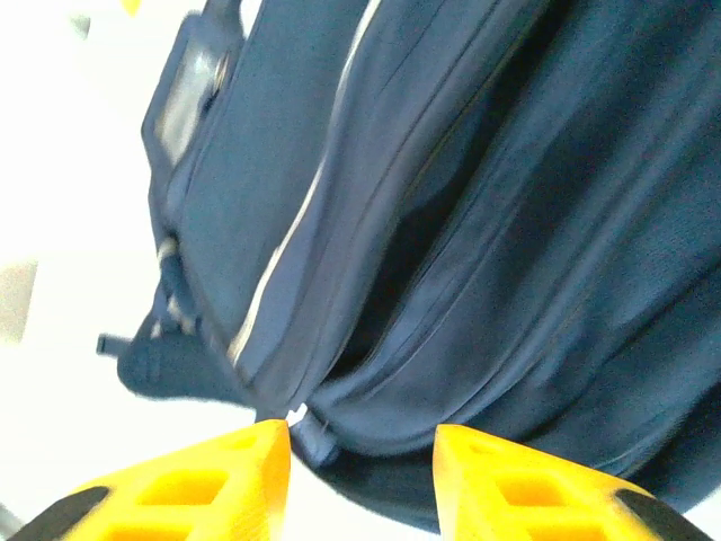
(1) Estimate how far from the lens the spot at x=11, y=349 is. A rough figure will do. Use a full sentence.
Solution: Relative to the camera, the spot at x=11, y=349 sits at a depth of 25 in.
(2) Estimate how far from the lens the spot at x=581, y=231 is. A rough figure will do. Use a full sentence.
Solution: Relative to the camera, the spot at x=581, y=231 sits at a depth of 5 in.
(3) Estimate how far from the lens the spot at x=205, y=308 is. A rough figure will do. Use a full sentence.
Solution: Relative to the camera, the spot at x=205, y=308 sits at a depth of 9 in.
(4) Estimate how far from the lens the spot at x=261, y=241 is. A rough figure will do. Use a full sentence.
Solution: Relative to the camera, the spot at x=261, y=241 sits at a depth of 8 in.
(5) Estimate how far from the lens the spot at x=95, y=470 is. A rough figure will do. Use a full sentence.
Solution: Relative to the camera, the spot at x=95, y=470 sits at a depth of 17 in.
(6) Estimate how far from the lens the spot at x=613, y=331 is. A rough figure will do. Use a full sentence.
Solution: Relative to the camera, the spot at x=613, y=331 sits at a depth of 5 in.
